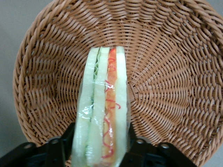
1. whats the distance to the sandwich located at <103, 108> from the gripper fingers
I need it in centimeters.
around 4.1 cm
